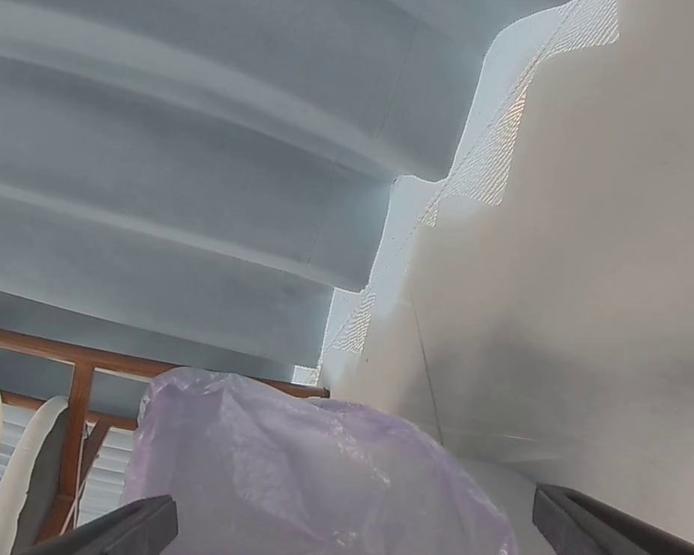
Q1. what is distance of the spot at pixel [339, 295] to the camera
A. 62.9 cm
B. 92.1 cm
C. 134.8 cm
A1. A

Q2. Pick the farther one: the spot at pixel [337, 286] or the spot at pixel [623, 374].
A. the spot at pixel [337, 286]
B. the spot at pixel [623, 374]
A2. A

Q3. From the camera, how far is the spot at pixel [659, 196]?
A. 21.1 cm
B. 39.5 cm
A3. A

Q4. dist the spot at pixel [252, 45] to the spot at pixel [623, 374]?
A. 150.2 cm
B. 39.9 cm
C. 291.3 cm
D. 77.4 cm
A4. B

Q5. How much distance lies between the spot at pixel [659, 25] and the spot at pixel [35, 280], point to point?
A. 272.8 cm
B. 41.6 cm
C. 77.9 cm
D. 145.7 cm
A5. C

